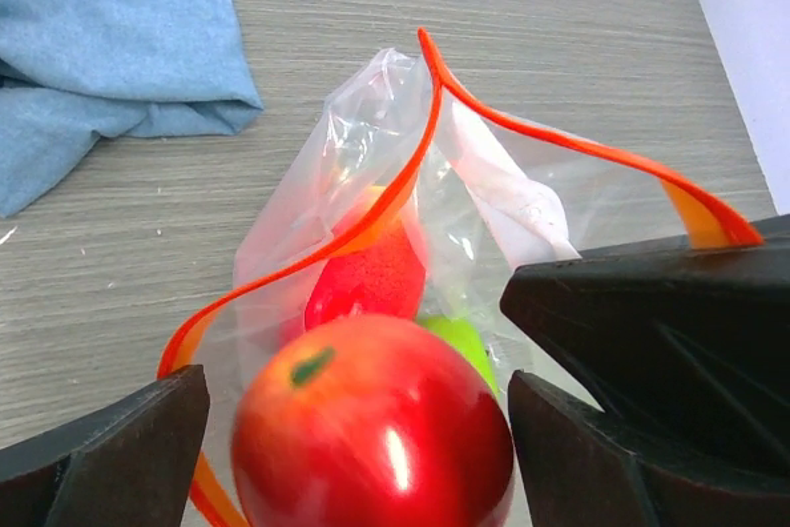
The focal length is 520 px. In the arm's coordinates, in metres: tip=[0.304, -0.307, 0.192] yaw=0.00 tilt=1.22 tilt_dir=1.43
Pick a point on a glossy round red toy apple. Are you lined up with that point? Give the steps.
Glossy round red toy apple: at (371, 481)
Going straight down, the gripper lands at: (356, 380)
Gap right in the picture ≈ -0.008 m (measured parallel to the ground, though from here the point appears right of the landing spot)
Gap up in the picture ≈ -0.028 m
Picture right, in the arm's axes = (cos(yaw), sin(yaw)) = (cos(0.00), sin(0.00)) = (1.000, 0.000)
Picture up, in the arm's axes = (-sin(yaw), cos(yaw)) = (0.000, 1.000)
Move = gap right × picture right + gap up × picture up = -0.008 × (1.000, 0.000) + (-0.028) × (0.000, 1.000) = (-0.008, -0.028) m
Target = tip + move = (0.304, -0.307) + (-0.008, -0.028) = (0.296, -0.335) m
Length of the move = √((-0.008)² + (-0.028)²) = 0.029 m
Lined up (within 0.02 m)? 0.029 ≥ 0.02, so no
